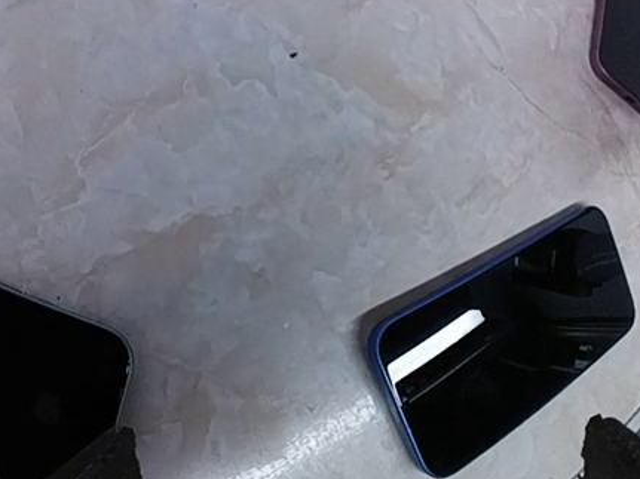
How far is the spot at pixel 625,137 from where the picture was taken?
26.6 cm
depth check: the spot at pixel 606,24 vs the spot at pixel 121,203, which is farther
the spot at pixel 606,24
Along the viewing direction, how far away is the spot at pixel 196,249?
18.2 cm
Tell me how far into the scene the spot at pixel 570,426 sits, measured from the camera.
22.5 cm
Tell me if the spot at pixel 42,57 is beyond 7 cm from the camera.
yes
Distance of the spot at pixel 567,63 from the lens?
25.8 cm
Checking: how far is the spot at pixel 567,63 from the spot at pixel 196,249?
22.1 cm
